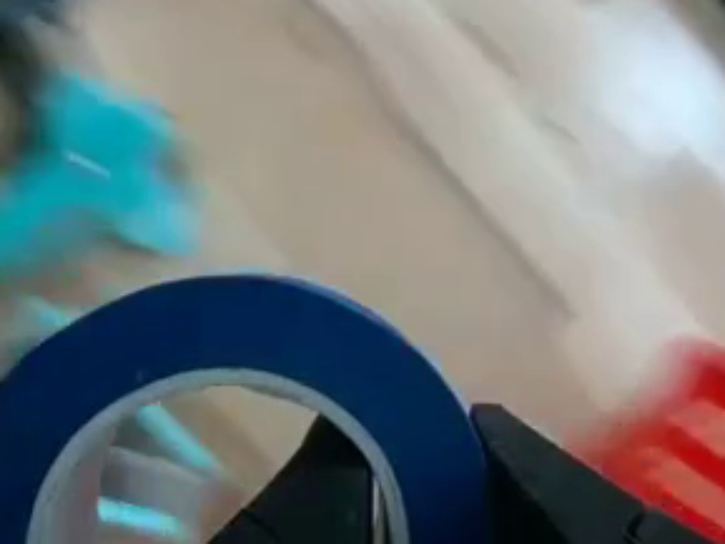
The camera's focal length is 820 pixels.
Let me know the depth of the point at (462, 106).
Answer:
Roughly 241 mm.
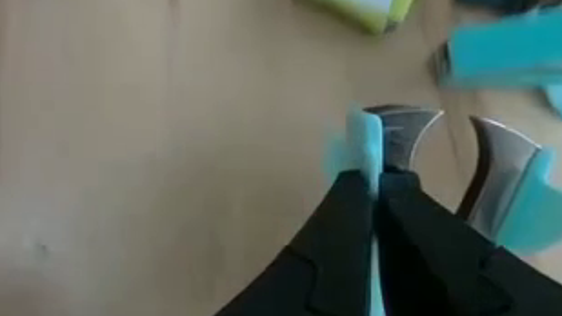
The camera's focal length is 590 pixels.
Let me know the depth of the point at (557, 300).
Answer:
Roughly 62 mm.
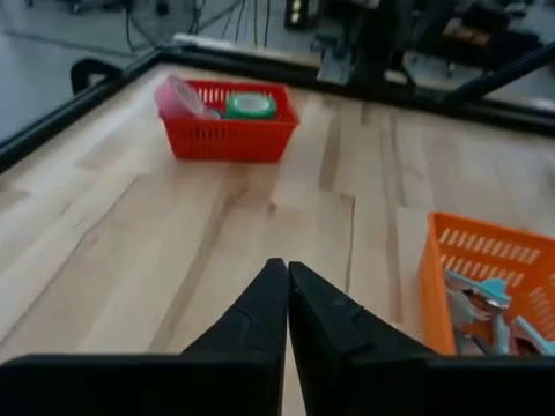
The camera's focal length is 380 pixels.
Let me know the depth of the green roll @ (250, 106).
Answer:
Roughly 456 mm.
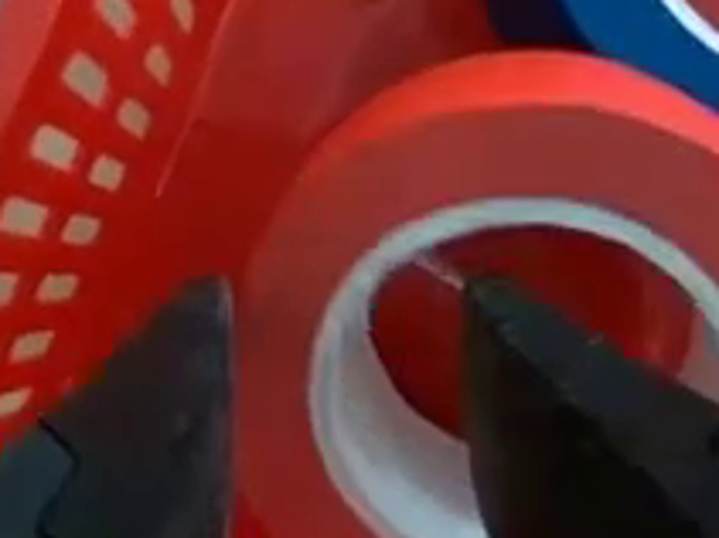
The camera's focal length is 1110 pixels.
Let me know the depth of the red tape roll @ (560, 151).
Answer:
Roughly 105 mm.
